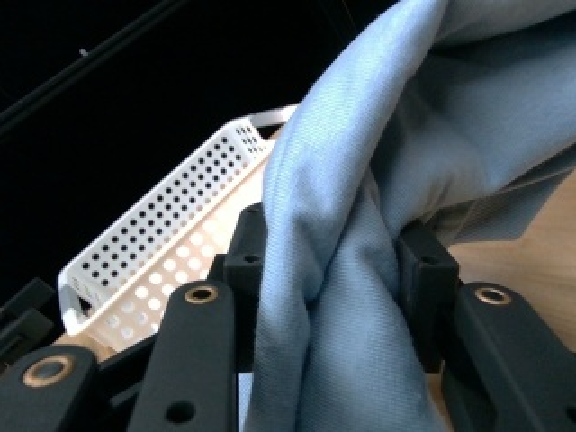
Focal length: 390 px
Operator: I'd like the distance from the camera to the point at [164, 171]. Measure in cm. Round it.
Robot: 121
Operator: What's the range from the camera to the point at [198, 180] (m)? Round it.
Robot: 0.53
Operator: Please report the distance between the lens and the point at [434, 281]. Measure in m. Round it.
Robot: 0.08
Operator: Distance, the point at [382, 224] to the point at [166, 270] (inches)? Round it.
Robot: 11
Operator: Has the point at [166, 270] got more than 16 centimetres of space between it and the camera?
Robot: yes
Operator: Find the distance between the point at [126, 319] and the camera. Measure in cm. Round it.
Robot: 31
